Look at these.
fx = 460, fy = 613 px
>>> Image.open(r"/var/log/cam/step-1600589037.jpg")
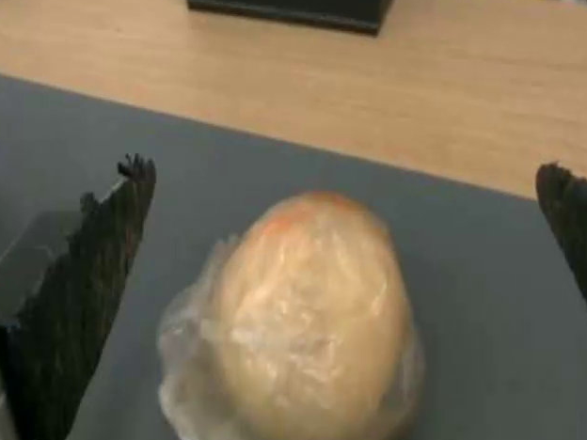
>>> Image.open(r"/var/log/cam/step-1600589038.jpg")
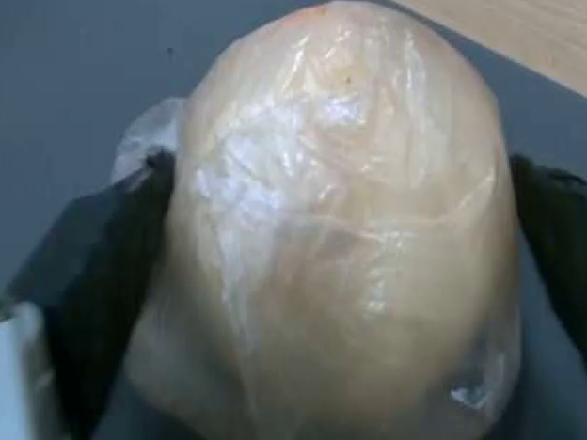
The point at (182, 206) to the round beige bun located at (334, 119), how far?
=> Approx. 1.5 inches
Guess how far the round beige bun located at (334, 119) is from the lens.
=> Approx. 4.0 inches
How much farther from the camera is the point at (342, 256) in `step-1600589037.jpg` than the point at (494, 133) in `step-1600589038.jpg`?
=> 2.1 inches
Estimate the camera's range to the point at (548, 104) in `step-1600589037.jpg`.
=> Approx. 12.6 inches
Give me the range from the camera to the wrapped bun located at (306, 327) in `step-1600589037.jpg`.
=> Approx. 6.2 inches
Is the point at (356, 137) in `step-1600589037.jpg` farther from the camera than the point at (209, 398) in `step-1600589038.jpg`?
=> Yes
